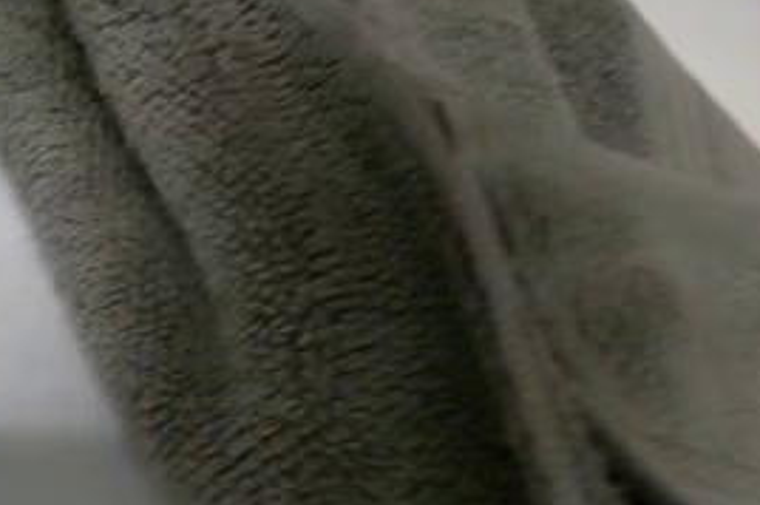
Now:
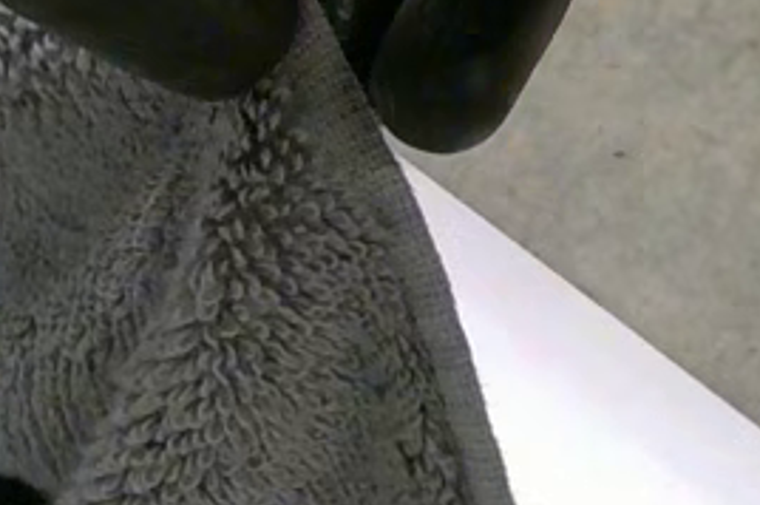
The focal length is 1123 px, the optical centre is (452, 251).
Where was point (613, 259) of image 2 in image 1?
out of view
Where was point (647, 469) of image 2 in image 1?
out of view
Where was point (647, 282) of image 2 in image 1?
out of view
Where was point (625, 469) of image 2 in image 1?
out of view
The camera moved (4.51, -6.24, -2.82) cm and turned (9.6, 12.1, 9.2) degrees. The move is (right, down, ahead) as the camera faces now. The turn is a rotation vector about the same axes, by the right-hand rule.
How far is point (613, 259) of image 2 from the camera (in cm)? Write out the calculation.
Same point in image 1: out of view, so can't triangulate
Estimated depth ≈ 80.6 cm
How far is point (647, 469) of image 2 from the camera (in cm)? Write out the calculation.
Same point in image 1: out of view, so can't triangulate
Estimated depth ≈ 57.2 cm
